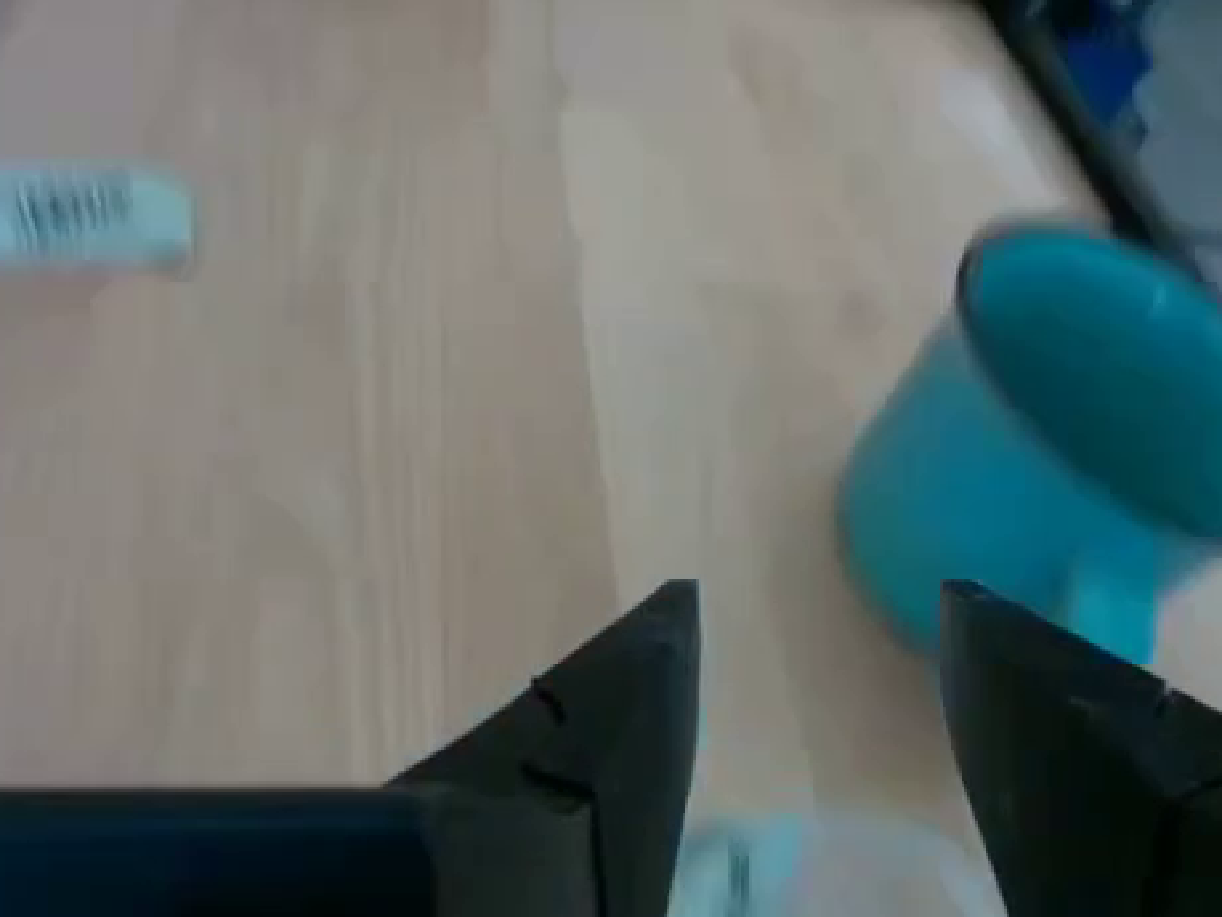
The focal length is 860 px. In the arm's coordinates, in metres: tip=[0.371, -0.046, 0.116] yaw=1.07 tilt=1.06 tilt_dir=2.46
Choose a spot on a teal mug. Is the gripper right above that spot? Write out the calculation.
Teal mug: pixel (1042, 439)
Spot straight below the gripper: (613, 860)
Error right in the image ≈ 0.073 m
Error up in the image ≈ 0.073 m
Image right, in the arm's axes = (cos(yaw), sin(yaw)) = (cos(1.07), sin(1.07)) = (0.480, 0.877)
Image up, in the arm's axes = (-sin(yaw), cos(yaw)) = (-0.877, 0.480)
Move = error right * image right + error up * image up = 0.073 * (0.480, 0.877) + 0.073 * (-0.877, 0.480) = (-0.029, 0.099) m
New position = tip + move = (0.371, -0.046) + (-0.029, 0.099) = (0.342, 0.053) m
Distance to move = sqrt((-0.029)^2 + 0.099^2) = 0.103 m
Lined up (within 0.02 m)? 0.103 >= 0.02, so no
